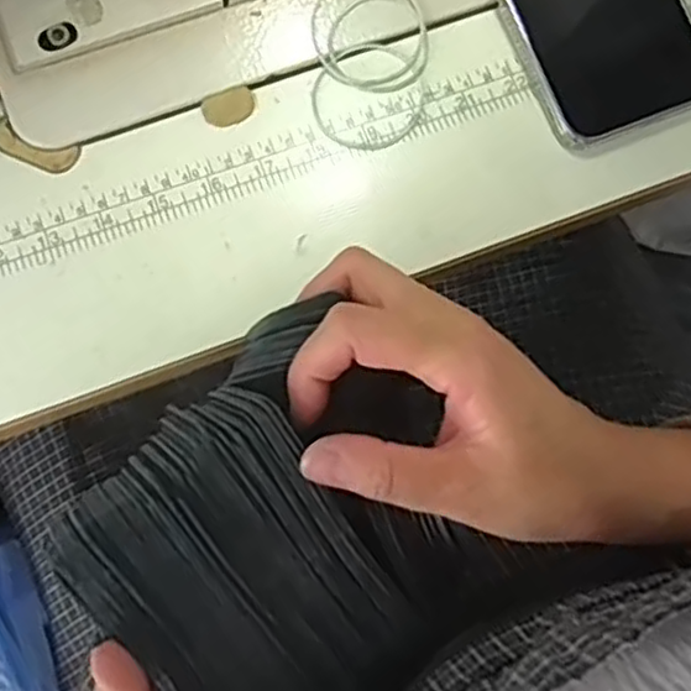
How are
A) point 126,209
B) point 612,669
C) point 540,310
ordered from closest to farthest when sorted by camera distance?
point 612,669, point 126,209, point 540,310

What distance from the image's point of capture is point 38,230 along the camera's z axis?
0.344m

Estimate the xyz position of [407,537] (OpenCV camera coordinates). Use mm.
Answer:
(21, 66, 306)

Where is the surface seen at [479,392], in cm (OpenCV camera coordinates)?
(4.4, 1.4, 27.8)

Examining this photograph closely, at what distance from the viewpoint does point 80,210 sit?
346mm

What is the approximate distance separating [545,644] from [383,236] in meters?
0.177

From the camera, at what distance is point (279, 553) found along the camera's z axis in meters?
0.287

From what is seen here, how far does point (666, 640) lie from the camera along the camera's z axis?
25.9cm

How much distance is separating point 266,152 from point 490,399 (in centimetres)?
15.7

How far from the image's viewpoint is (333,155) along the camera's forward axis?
1.181ft

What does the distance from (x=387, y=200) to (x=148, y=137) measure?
11.3cm

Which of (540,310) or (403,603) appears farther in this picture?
(540,310)

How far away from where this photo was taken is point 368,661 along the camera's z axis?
30.2 cm

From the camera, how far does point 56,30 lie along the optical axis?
1.102ft

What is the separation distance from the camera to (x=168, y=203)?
35.0cm

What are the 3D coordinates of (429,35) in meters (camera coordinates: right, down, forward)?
(0.040, -0.149, 0.368)

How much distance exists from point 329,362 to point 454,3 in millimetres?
201

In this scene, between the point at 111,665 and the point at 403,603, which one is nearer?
the point at 111,665

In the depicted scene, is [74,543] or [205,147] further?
[205,147]

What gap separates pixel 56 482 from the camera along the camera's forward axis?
1.695ft

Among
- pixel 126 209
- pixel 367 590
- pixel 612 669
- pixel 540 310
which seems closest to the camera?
pixel 612 669

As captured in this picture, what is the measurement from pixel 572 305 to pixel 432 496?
0.310 m

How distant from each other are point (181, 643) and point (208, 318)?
0.129 meters
